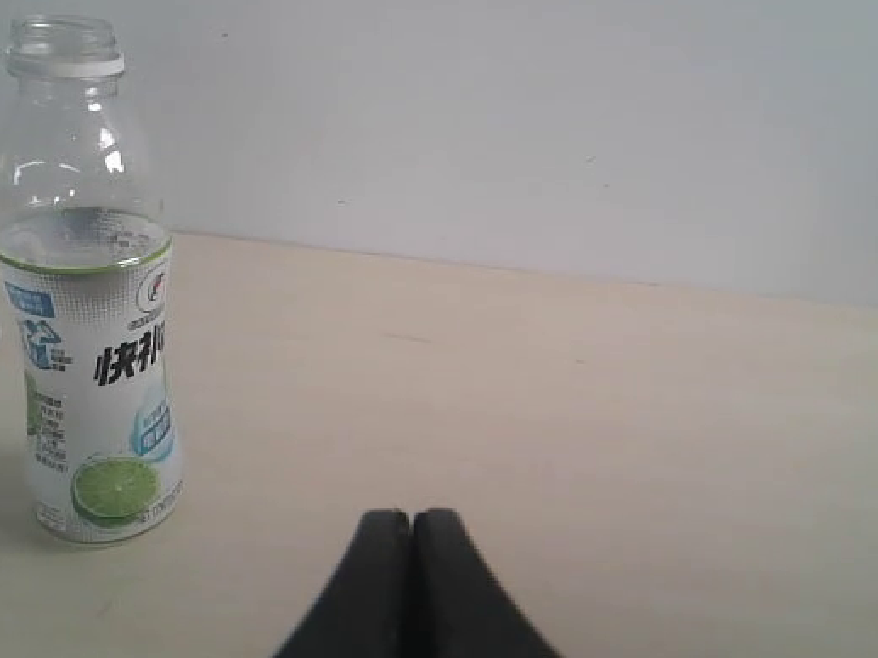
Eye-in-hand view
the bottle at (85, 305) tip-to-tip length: 225 millimetres
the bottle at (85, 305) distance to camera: 332 millimetres
